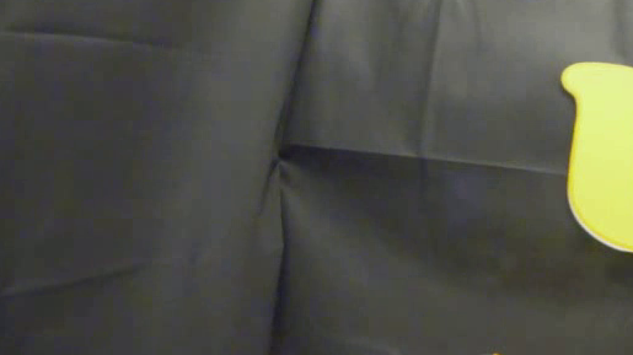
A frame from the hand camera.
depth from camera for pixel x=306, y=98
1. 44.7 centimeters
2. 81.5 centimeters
2
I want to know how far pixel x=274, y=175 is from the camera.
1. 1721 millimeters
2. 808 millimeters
2
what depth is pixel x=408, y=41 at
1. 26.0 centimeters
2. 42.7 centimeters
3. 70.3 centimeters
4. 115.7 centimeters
3
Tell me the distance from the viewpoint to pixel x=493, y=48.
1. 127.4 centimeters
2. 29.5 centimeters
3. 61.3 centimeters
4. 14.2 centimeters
3
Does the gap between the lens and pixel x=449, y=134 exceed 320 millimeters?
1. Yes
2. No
1
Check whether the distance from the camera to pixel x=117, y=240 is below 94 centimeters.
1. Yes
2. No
1
